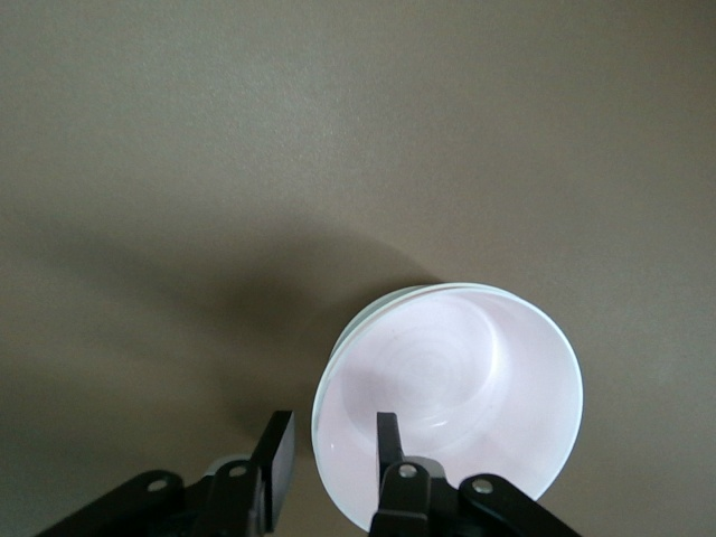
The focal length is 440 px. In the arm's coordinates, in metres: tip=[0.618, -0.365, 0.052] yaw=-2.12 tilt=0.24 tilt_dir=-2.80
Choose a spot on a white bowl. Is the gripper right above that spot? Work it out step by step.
White bowl: at (476, 371)
Where the gripper would land: (326, 402)
Offset right in the image ≈ 0.081 m
Offset up in the image ≈ -0.006 m (measured in the arm's xy plane; from this camera angle, the point appears above the landing spot)
Image right, in the arm's axes = (cos(yaw), sin(yaw)) = (cos(-2.12), sin(-2.12)) = (-0.522, -0.853)
Image up, in the arm's axes = (-sin(yaw), cos(yaw)) = (0.853, -0.522)
Move = offset right · image right + offset up · image up = 0.081 · (-0.522, -0.853) + (-0.006) · (0.853, -0.522) = (-0.047, -0.066) m
Target = tip + move = (0.618, -0.365) + (-0.047, -0.066) = (0.571, -0.431) m
Length of the move = √((-0.047)² + (-0.066)²) = 0.081 m
Lined up (within 0.02 m)? 0.081 ≥ 0.02, so no
